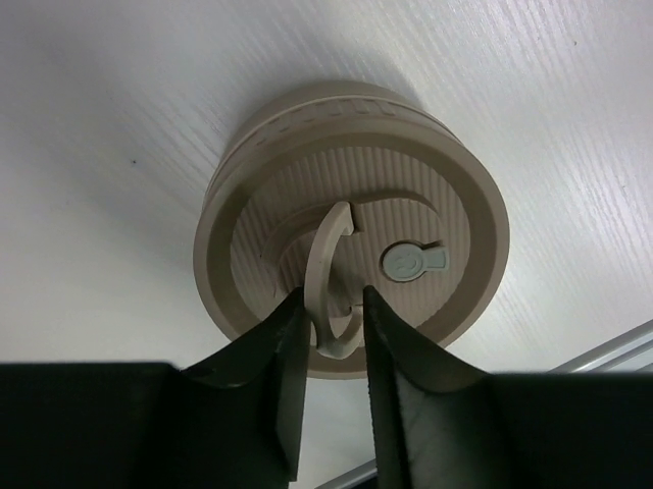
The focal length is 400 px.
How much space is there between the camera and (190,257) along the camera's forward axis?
20.9 cm

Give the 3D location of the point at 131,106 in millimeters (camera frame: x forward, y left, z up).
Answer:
(164, 83, 58)

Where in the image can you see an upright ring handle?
(327, 275)

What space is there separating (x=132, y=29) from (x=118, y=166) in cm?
5.8

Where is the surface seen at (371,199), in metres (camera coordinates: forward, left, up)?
(0.133, -0.013, 0.015)

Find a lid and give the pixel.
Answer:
(351,225)

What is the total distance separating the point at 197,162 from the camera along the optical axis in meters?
0.181

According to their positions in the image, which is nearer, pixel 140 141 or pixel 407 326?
pixel 407 326

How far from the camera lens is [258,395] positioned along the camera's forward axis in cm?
6.1

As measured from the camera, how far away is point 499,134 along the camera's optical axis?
0.626 ft

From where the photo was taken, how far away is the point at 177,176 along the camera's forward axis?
184mm

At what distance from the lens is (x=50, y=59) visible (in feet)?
0.497

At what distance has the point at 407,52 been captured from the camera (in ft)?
0.542

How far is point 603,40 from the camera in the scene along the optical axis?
17.2 cm

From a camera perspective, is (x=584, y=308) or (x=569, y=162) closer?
(x=569, y=162)

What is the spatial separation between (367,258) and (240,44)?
9.8cm

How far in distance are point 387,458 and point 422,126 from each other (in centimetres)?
9.1

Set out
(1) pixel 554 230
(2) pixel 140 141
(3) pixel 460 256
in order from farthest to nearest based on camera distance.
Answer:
(1) pixel 554 230 > (2) pixel 140 141 > (3) pixel 460 256

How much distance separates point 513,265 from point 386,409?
189 millimetres
